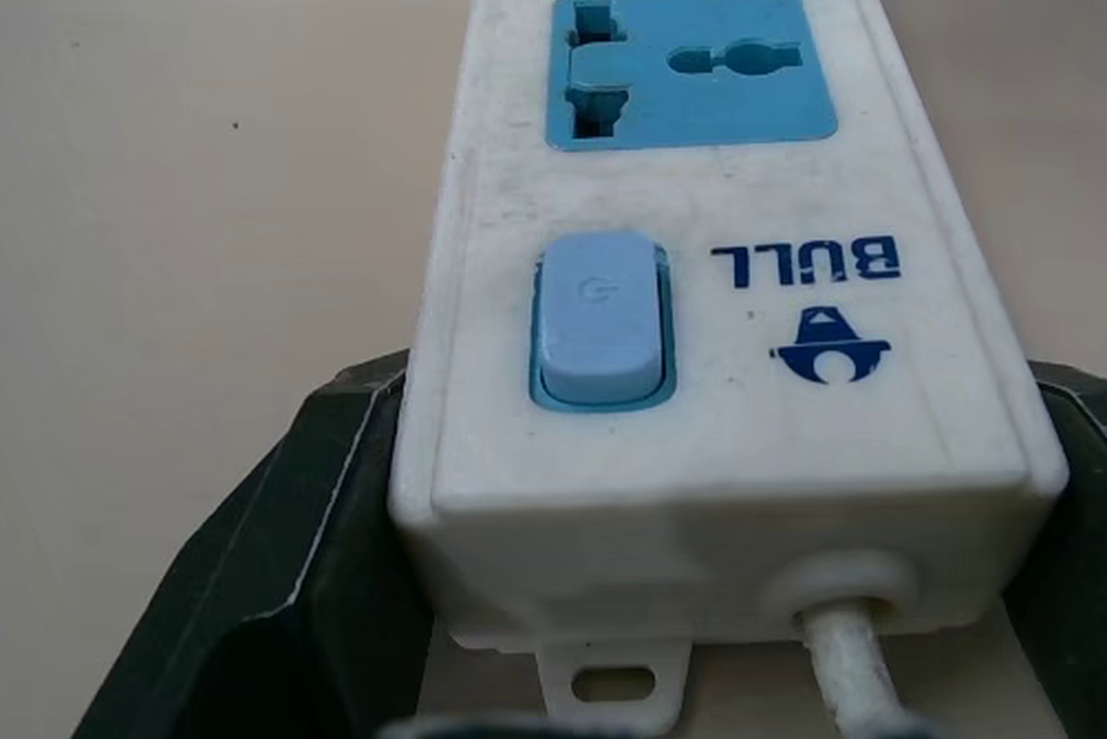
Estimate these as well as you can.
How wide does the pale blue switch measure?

Roughly 1.0 centimeters.

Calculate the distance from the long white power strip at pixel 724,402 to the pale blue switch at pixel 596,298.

It's about 1.4 centimeters.

